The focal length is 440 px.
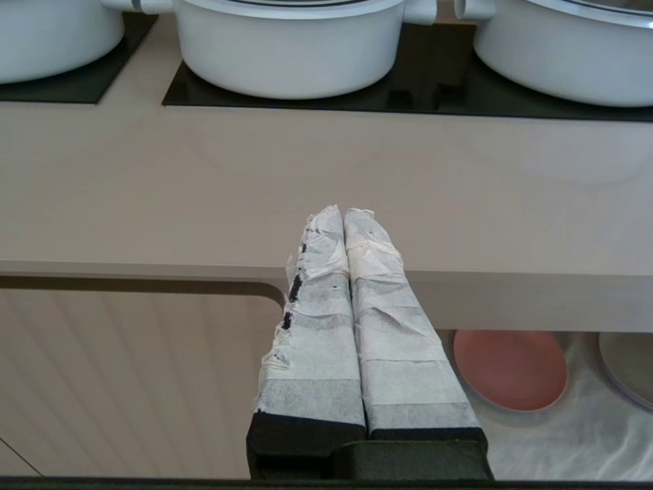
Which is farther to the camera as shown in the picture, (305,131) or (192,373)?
(305,131)

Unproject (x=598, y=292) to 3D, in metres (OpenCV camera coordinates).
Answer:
(0.248, 0.043, 0.412)

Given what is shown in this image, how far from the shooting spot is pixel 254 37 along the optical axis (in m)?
0.515

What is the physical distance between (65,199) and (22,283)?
9.1 cm

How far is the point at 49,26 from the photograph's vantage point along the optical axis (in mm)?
543

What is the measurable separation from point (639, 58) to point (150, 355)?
67.0 centimetres

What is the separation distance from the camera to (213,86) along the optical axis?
595 millimetres

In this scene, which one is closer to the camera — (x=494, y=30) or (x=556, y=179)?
(x=556, y=179)

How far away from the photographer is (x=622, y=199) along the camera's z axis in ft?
1.559

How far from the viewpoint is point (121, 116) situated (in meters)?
0.531

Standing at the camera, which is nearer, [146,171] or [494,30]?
[146,171]

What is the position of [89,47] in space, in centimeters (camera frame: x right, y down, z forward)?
(-32.8, -27.4, 59.9)

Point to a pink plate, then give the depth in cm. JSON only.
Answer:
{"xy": [511, 370], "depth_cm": 79.0}

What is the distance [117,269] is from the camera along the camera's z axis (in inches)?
14.53

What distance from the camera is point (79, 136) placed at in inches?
19.54

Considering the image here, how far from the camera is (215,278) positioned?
0.381 metres

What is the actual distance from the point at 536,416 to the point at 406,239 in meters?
0.519

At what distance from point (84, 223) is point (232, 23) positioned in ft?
0.931
